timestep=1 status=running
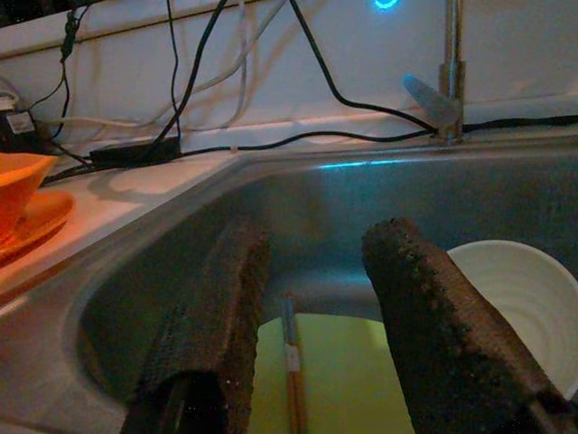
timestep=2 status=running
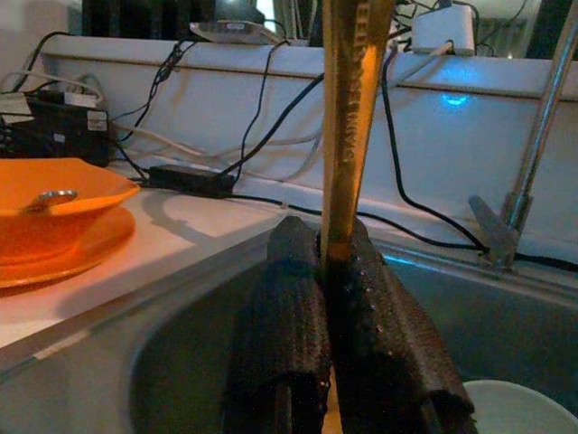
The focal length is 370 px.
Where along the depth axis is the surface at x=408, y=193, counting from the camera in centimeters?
51.2 cm
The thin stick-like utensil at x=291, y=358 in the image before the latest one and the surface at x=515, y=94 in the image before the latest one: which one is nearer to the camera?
the thin stick-like utensil at x=291, y=358 in the image before the latest one
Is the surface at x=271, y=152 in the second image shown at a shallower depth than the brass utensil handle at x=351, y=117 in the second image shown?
no
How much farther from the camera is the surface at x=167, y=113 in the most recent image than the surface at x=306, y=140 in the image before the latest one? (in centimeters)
12.0 cm
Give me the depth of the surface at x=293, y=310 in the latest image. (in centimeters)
6.1 cm
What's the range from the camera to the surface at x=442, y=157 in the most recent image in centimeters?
48.3 cm
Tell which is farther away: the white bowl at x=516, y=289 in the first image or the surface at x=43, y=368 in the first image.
the white bowl at x=516, y=289 in the first image
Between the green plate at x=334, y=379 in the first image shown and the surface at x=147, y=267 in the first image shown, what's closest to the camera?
the surface at x=147, y=267 in the first image shown
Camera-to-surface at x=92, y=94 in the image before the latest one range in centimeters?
62.5 cm
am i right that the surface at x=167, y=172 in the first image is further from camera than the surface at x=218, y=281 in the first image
yes
